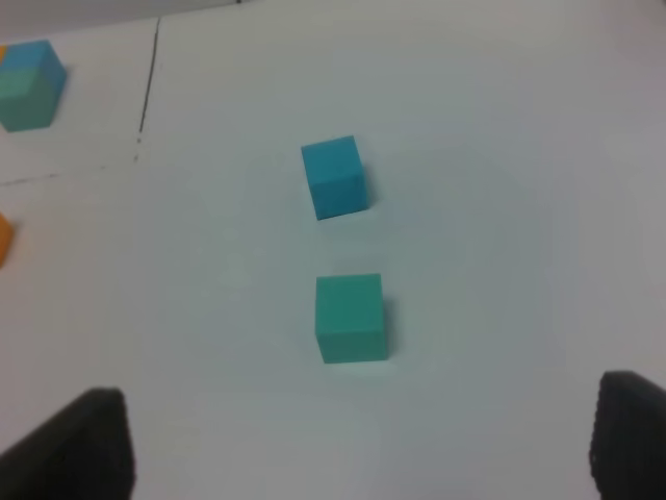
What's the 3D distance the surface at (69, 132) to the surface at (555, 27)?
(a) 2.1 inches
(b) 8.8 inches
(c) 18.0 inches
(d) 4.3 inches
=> c
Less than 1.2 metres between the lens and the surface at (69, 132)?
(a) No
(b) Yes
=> b
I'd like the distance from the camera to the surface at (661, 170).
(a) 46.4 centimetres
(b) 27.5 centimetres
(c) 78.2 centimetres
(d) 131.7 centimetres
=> a
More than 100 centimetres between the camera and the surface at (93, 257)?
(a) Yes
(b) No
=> b
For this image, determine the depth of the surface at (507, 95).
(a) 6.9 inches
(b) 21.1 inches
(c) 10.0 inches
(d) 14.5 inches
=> b
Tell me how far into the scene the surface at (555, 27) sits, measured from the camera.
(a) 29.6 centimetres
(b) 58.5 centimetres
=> b
